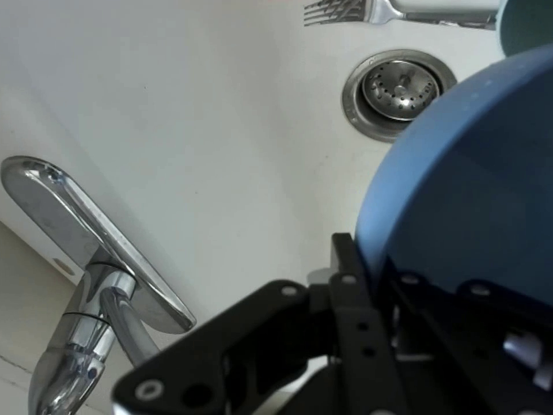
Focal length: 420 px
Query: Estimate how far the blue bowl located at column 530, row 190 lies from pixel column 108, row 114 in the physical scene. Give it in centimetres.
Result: 27.7
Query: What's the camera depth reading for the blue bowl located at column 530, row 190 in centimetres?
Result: 18.1
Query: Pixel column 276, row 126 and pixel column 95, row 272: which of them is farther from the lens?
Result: pixel column 276, row 126
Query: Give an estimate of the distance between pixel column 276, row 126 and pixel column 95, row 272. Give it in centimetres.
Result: 24.8
